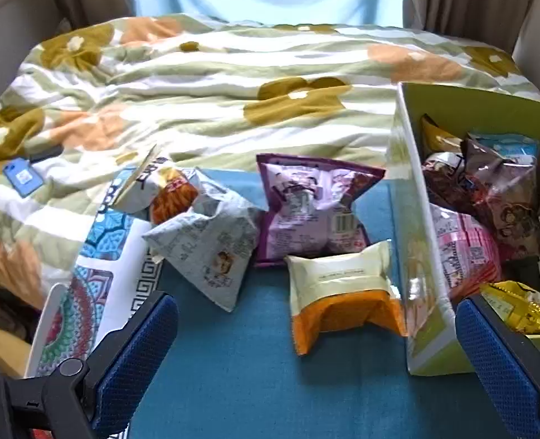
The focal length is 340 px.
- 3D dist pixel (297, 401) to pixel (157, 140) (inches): 27.2
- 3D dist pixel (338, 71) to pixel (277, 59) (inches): 7.5
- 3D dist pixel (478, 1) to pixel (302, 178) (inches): 52.8
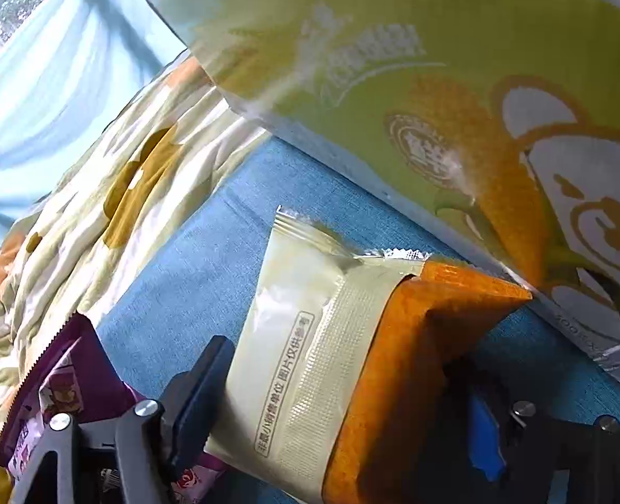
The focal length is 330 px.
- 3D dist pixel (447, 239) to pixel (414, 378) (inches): 2.8
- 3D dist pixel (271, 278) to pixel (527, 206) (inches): 2.9
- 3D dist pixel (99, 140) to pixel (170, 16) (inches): 33.8
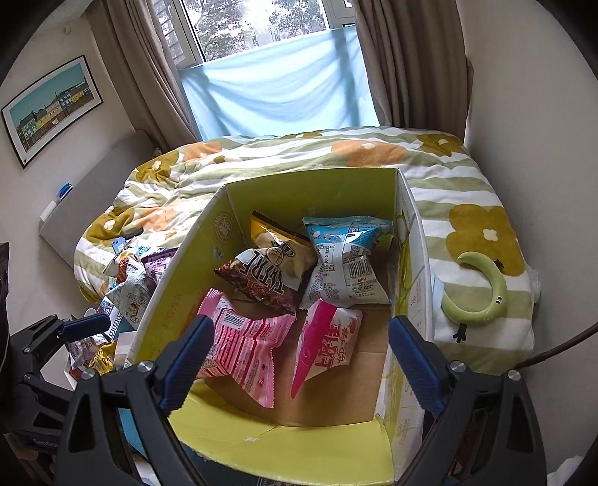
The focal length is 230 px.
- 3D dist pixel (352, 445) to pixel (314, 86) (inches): 57.7
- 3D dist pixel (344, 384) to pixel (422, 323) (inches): 4.9
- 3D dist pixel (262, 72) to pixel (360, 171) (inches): 50.9
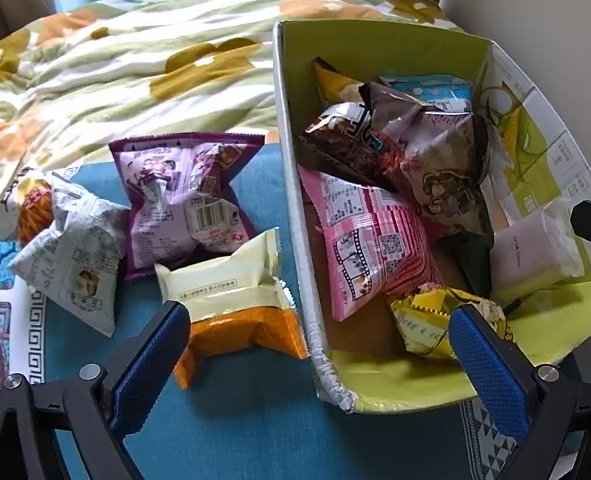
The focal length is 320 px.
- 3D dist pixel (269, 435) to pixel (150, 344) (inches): 6.9
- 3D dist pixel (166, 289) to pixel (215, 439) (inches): 4.8
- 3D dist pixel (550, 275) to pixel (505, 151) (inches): 6.3
